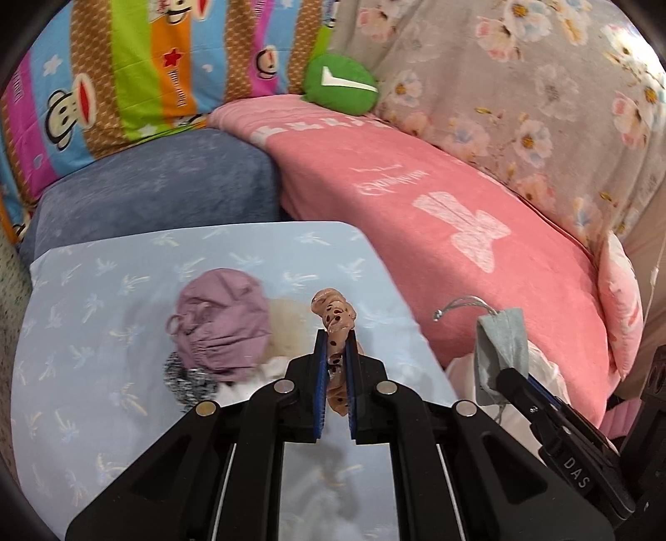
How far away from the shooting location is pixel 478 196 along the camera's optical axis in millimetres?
663

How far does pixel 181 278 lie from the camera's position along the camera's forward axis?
0.314 m

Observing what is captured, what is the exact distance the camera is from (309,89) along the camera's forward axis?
943mm

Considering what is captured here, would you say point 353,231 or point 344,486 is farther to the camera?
point 353,231

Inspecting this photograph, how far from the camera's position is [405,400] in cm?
7.2

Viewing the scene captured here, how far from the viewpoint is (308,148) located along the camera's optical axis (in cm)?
60.0

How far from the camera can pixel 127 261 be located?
1.005 ft

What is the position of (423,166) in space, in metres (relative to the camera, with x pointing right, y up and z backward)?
(0.260, 0.323, -0.708)

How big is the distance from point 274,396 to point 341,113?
1.112 metres

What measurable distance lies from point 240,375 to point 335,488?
0.497 ft

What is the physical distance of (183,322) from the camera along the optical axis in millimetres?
235

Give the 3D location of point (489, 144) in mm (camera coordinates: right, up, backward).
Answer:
(589, 499, -784)

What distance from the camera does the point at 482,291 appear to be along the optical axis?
401 mm

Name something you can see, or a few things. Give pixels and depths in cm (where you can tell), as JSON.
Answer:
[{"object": "beige puff", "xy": [287, 329], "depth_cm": 24.4}, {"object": "purple cloth cap", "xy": [221, 325], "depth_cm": 23.2}, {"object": "peach dotted scrunchie", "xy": [335, 316], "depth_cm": 12.9}, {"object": "green round cushion", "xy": [339, 83], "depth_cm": 91.3}, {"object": "light blue sheet", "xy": [104, 375]}, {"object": "pink blanket", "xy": [458, 208], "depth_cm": 56.3}]

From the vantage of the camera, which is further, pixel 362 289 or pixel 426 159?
pixel 426 159

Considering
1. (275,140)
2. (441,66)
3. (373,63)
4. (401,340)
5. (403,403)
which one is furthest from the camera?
(373,63)

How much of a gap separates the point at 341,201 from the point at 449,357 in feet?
1.324

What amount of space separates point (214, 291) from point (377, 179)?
434 millimetres
